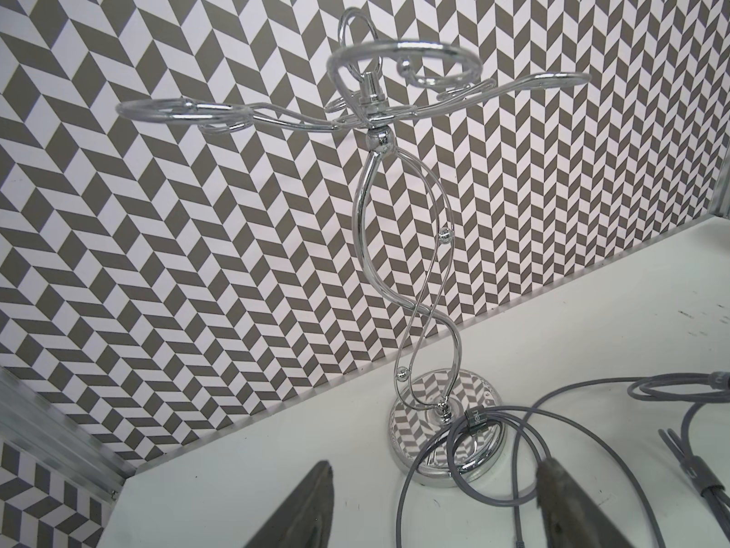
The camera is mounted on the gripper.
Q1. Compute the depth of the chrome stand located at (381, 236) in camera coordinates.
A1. approx. 42.6 centimeters

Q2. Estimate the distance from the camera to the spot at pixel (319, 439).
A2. approx. 40.5 centimeters

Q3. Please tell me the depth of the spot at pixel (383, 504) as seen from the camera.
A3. approx. 31.7 centimeters

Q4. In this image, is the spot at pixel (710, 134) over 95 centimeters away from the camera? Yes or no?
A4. no

